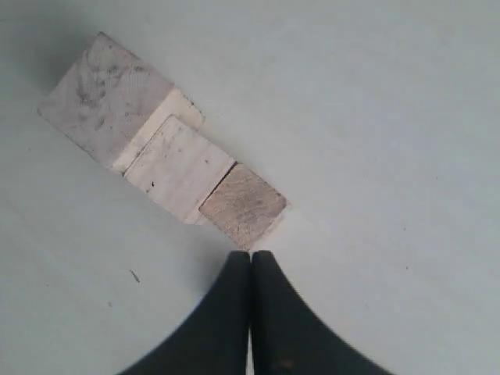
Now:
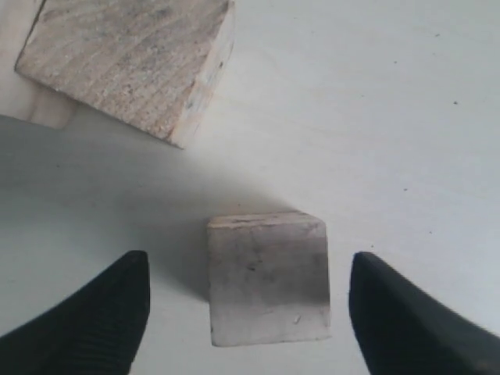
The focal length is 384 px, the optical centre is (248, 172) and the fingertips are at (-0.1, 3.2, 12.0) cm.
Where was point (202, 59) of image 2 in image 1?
[269, 224]
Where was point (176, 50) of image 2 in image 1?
[260, 218]
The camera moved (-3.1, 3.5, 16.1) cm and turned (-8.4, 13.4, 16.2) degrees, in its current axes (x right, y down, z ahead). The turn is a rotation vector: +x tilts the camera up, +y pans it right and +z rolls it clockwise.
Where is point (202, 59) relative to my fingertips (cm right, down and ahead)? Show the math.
In image 1: (269, 224)
Lens distortion: small
Without the rotation = (269, 224) rotated by (8.4, -13.4, -16.2) degrees = (186, 173)
Shift in y = 173 - 59 = 114 px
Pixels from centre = 173 - 172 = 1 px
Depth = (focal length * move down - pixels from centre * move ahead) / shift = (384 * 3.5 - 1 * 16.1) / 114 = (1344 - 16.1) / 114 = 1327.9 / 114 = 11.6 cm
Right of the camera = (x - centre x) * depth / focal length = (202 - 248) * 11.6 / 384 = -1.4 cm
Down from the camera = (y - centre y) * depth / focal length = (59 - 172) * 11.6 / 384 = -3.4 cm
Offset = (right, down, depth) - fingertips = (-1.4, -3.4, 11.6) - (-0.1, 3.2, 12.0) = (-1.3, -6.6, -0.4) cm
Between the fingers? no
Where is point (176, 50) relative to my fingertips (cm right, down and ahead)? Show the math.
In image 1: (260, 218)
Lens distortion: small
Without the rotation = (260, 218) rotated by (8.4, -13.4, -16.2) degrees = (175, 170)
Shift in y = 170 - 50 = 120 px
Pixels from centre = 170 - 172 = -2 px
Depth = (focal length * move down - pixels from centre * move ahead) / shift = (384 * 3.5 - (-2) * 16.1) / 120 = (1344 - (-32.2)) / 120 = 1376.2 / 120 = 11.5 cm
Right of the camera = (x - centre x) * depth / focal length = (176 - 248) * 11.5 / 384 = -2.2 cm
Down from the camera = (y - centre y) * depth / focal length = (50 - 172) * 11.5 / 384 = -3.7 cm
Offset = (right, down, depth) - fingertips = (-2.2, -3.7, 11.5) - (-0.1, 3.2, 12.0) = (-2.1, -6.9, -0.5) cm
Between the fingers? no
